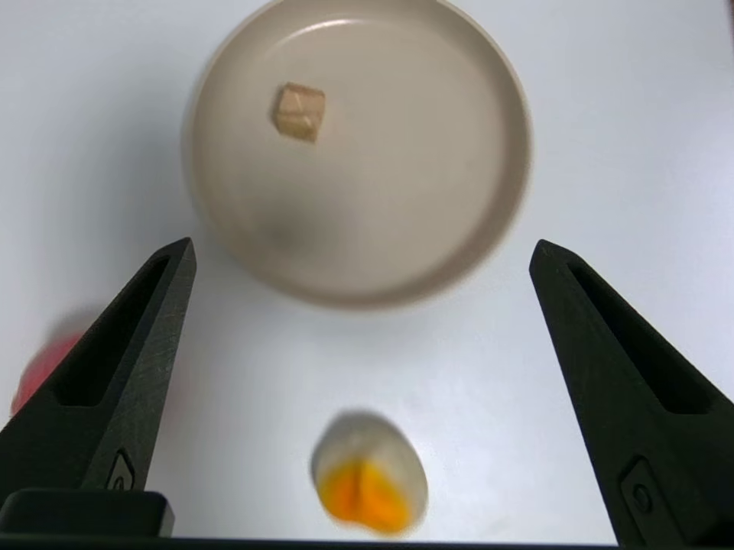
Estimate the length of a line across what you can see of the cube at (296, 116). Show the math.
Actual size ≈ 3.4 cm
Edges: (291, 138), (304, 86)
Size in the image = √((304 - 291)² + (138 - 86)²) = 54 px
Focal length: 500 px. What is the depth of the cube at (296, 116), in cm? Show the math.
Distance from the camera = focal length × actual size / size in the image = 500 × 3.4 / 54 = 31.5 cm
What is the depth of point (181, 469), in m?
0.318
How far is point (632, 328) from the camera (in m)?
0.098
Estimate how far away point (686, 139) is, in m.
0.354
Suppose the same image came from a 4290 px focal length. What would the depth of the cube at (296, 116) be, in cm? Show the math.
Distance from the camera = focal length × actual size / size in the image = 4290 × 3.4 / 54 = 270.1 cm
